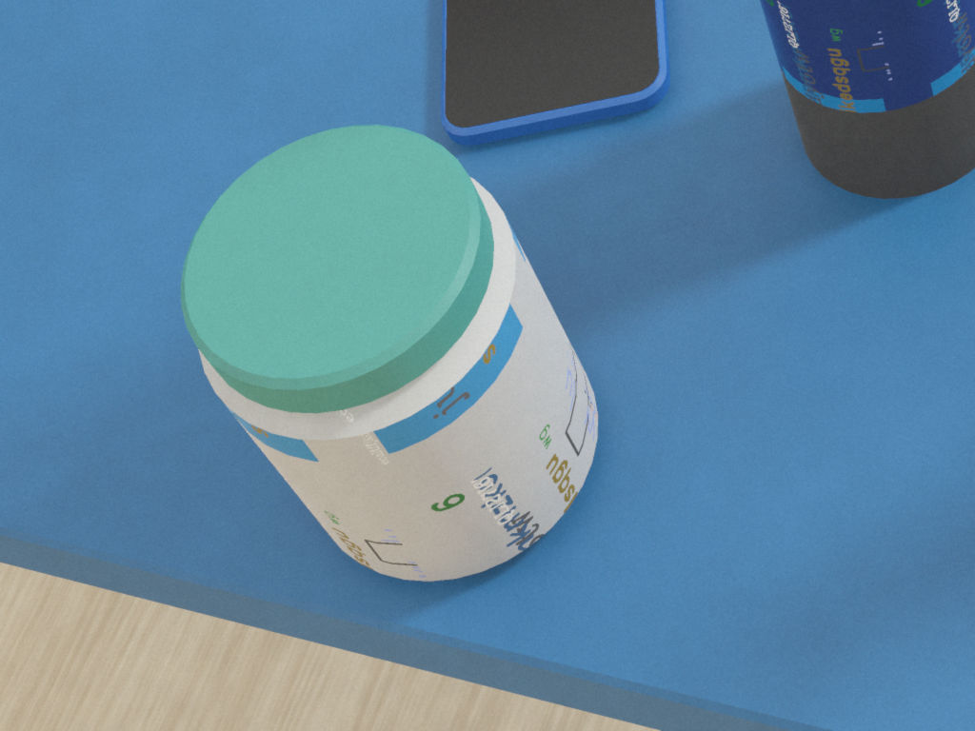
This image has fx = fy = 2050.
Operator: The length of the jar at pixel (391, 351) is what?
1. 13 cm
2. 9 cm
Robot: 1
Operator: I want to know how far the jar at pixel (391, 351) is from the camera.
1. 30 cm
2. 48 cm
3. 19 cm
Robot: 2
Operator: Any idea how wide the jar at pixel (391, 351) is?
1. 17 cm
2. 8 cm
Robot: 2
